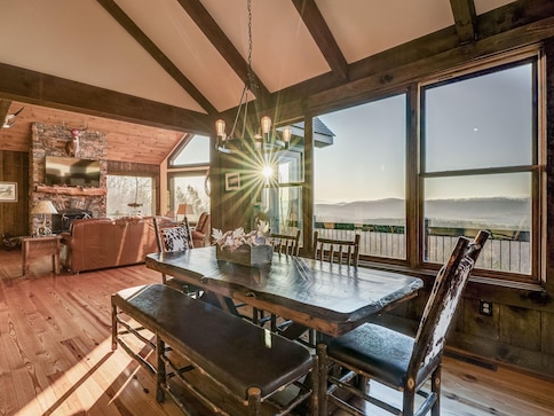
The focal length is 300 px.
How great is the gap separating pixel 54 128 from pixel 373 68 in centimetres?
804

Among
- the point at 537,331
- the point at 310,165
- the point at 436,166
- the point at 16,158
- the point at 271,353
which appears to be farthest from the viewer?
the point at 16,158

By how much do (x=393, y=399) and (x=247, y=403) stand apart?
1.22 m

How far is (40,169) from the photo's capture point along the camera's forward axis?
284 inches

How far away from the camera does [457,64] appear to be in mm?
2772

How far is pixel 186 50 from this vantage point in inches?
161

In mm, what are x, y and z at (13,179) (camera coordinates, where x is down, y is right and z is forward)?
(-821, -7605, 7977)

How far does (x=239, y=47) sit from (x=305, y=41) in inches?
33.9

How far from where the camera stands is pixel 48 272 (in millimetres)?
4890

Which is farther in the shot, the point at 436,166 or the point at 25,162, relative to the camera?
the point at 25,162

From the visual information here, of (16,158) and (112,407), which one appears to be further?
(16,158)

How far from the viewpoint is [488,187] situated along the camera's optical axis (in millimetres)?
2785

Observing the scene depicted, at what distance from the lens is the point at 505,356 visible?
254 centimetres

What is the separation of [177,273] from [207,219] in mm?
4492

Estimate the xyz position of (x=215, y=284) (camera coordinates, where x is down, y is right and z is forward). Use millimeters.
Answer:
(509, -416, 1968)

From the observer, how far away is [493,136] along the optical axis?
9.01ft

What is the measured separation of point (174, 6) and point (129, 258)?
4130mm

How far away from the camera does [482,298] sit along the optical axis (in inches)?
104

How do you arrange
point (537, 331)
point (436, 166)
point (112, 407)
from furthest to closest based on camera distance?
point (436, 166) > point (537, 331) > point (112, 407)

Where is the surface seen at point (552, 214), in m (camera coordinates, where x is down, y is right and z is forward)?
(0.05, 1.93, 2.39)

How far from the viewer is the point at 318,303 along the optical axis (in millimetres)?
1545

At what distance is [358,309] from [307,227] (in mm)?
2464

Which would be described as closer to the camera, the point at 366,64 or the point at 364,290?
the point at 364,290
